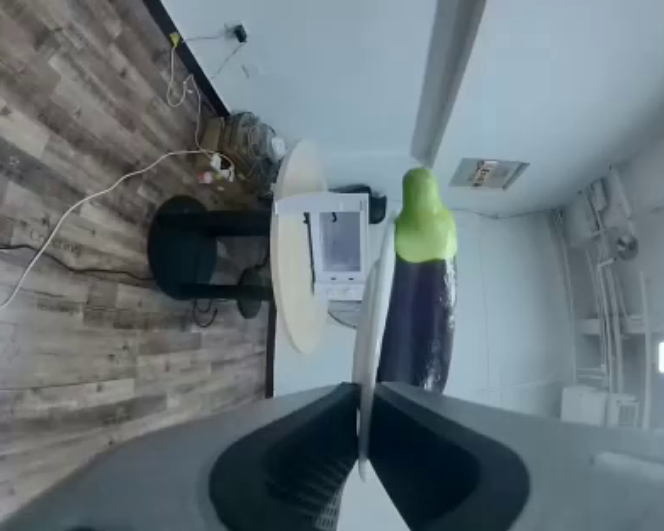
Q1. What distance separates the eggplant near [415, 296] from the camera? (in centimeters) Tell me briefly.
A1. The depth of the eggplant near [415, 296] is 11.5 cm.

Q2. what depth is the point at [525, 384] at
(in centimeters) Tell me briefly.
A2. The z-distance from the camera to the point at [525, 384] is 202.4 cm.

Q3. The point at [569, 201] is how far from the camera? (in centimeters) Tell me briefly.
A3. The range from the camera to the point at [569, 201] is 191.6 cm.

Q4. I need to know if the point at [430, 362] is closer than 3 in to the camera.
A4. No

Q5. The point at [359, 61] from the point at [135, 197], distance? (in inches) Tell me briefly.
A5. The distance separating the point at [359, 61] and the point at [135, 197] is roughly 49.6 in.

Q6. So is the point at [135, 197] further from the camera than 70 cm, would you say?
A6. Yes

